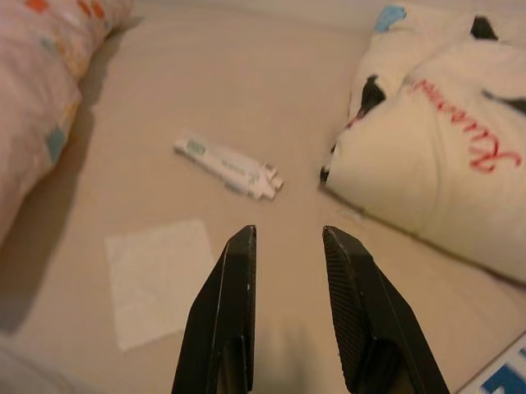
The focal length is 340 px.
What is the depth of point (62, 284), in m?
0.304
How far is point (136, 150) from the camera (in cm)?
42.9
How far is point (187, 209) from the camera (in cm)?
37.5
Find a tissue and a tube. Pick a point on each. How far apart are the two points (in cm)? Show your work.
Tissue: at (161, 279), depth ≈ 31.6 cm
Tube: at (228, 167), depth ≈ 41.0 cm
Gap in the image plane ≈ 12.5 cm
Depth gap = 41.0 - 31.6 = 9.4 cm
Distance = sqrt(gap in the image plane^2 + depth gap^2) = sqrt(12.5^2 + 9.4^2) = 15.6 cm
